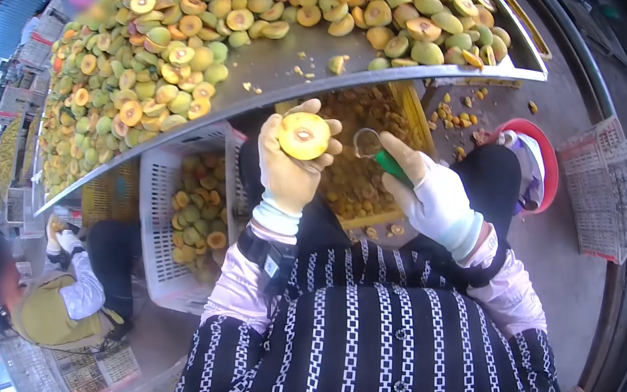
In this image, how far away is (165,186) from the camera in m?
0.775

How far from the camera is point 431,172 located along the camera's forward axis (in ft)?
0.797

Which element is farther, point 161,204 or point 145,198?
point 161,204

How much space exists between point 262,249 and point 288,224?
0.164ft

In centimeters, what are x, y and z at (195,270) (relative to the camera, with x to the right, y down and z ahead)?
(-44.0, 27.2, 81.8)

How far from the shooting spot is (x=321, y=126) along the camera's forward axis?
0.290 metres

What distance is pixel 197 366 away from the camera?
0.181 m

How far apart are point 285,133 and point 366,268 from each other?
22.1cm

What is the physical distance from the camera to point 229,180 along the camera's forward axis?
58.9 cm

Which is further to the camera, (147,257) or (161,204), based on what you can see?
(161,204)

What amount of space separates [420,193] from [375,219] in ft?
1.094

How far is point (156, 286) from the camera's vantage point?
65.5 cm

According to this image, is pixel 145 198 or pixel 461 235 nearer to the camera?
pixel 461 235

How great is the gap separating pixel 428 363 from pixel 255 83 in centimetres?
55.7

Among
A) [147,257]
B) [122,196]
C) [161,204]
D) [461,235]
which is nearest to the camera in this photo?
[461,235]

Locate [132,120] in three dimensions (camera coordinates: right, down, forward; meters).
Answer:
(-0.407, -0.182, 0.435)

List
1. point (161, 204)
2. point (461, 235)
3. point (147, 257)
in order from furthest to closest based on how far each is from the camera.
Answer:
point (161, 204)
point (147, 257)
point (461, 235)

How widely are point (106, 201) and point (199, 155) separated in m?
0.697

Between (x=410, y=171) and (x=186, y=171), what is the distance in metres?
0.799

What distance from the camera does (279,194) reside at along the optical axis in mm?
289

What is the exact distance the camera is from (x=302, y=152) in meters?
0.290

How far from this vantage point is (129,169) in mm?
877

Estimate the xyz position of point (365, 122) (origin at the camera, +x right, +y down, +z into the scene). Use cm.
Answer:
(15.9, -22.2, 71.7)
